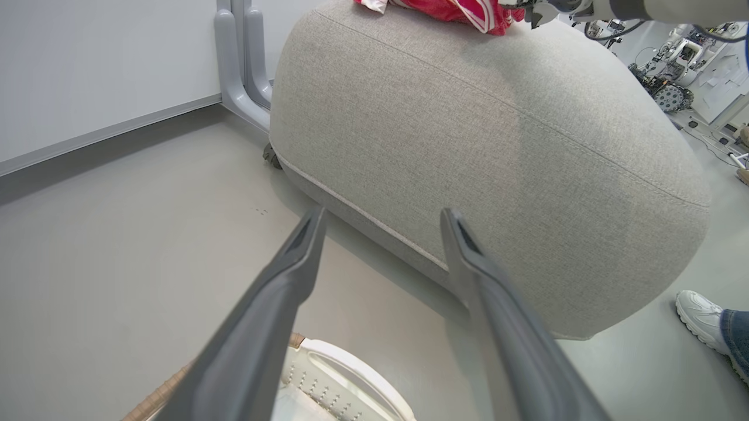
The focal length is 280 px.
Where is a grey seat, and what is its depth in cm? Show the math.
Location: (497, 147)
Edges: (299, 20), (682, 271)
Span in pixels = sqrt((682 - 299)**2 + (271 - 20)**2) = 458 px
Physical span ~ 53.9 cm
Depth = focal length * physical span / span in pixels = 280 * 53.9 / 458 = 33.0 cm
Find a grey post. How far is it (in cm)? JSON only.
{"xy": [240, 65], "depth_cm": 59.9}
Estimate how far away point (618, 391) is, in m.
0.466
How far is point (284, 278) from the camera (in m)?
0.082
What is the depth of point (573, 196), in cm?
28.7
